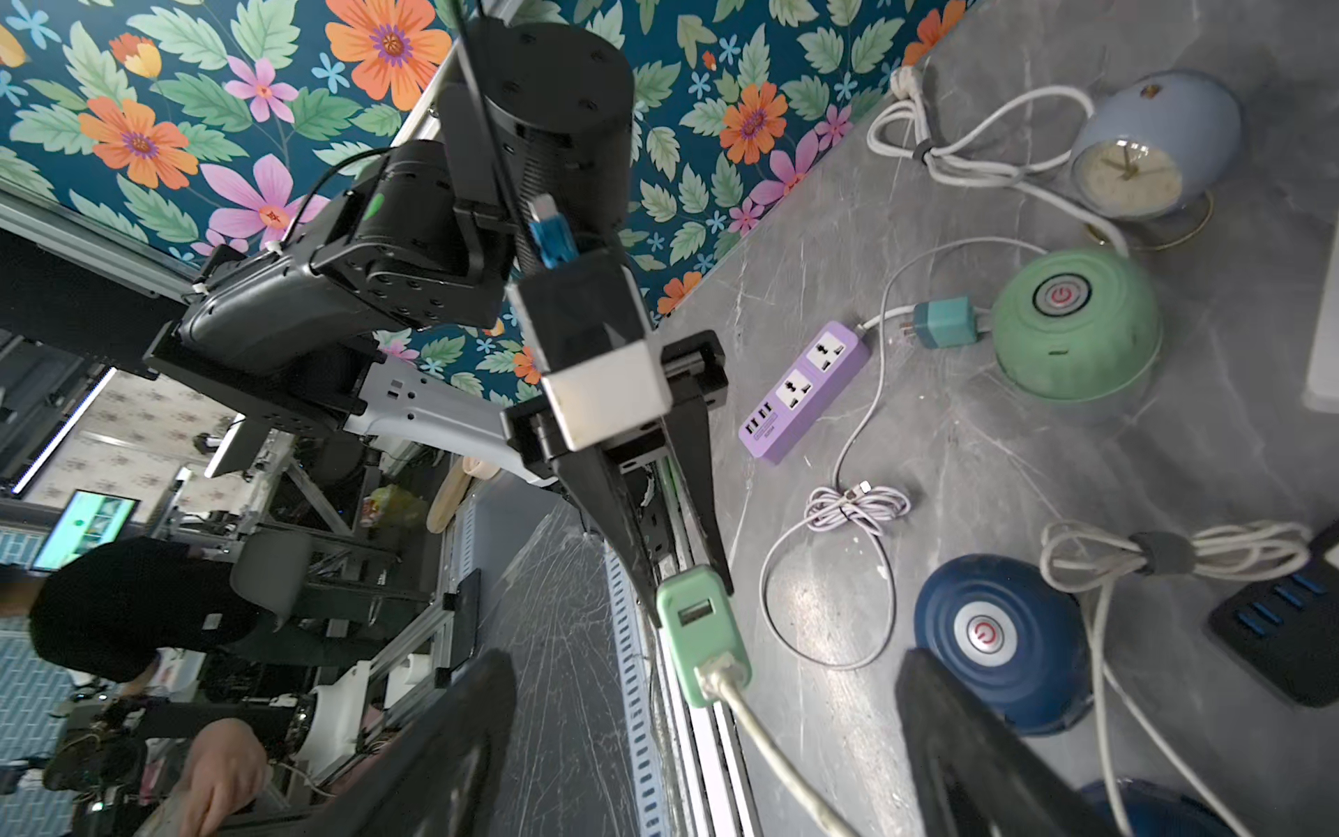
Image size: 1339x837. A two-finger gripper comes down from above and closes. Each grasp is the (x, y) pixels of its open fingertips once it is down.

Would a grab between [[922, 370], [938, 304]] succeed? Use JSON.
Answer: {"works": true}

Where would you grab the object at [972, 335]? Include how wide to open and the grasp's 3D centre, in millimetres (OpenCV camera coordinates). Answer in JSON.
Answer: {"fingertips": [[913, 346], [988, 325]], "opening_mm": 63, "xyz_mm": [239, -61, 435]}

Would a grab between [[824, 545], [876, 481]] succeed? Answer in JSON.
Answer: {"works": true}

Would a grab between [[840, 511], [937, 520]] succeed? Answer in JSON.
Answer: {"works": false, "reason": "finger_hits_object"}

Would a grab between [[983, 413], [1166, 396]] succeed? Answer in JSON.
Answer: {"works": false, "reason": "slips"}

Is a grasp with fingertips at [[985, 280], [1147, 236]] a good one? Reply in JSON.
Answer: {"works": false, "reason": "slips"}

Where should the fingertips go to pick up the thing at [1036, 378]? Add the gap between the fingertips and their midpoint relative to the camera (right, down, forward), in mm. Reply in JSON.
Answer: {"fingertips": [[990, 339], [1155, 282]], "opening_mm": 90, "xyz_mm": [250, -58, 313]}

